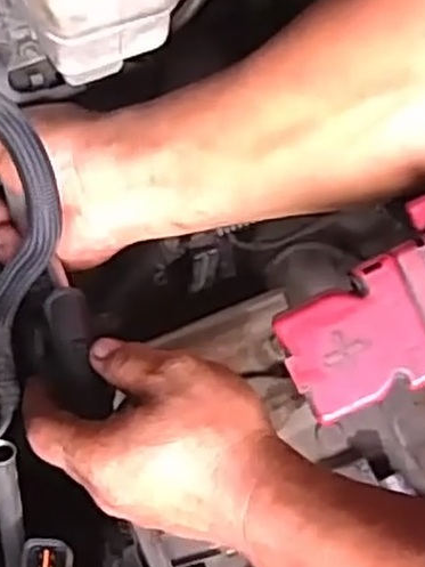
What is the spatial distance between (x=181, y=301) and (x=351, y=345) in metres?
0.221

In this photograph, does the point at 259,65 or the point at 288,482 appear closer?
the point at 288,482

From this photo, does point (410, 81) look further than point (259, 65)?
No

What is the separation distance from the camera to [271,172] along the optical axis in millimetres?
388

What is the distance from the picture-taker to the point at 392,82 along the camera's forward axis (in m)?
0.345

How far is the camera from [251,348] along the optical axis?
537 mm

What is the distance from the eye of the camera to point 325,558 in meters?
0.321

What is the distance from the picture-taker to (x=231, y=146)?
0.393m

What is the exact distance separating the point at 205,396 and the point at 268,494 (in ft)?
0.169

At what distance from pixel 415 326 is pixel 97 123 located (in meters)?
0.202

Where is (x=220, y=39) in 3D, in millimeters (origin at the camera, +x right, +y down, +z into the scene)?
(4, -156, 547)

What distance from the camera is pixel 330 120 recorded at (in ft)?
1.193

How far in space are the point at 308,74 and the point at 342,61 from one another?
1.7 cm

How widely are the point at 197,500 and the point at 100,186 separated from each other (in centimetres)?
17.2

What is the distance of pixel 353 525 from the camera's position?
1.061ft

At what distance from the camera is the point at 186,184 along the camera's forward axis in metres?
0.413

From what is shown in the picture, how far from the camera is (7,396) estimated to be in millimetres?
483

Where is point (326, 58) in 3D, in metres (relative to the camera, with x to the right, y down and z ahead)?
(0.048, -0.095, 0.362)

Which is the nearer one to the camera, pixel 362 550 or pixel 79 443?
pixel 362 550

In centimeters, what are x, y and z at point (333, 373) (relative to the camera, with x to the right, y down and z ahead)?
(4.8, 3.6, 32.7)

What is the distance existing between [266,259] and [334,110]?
7.49 inches
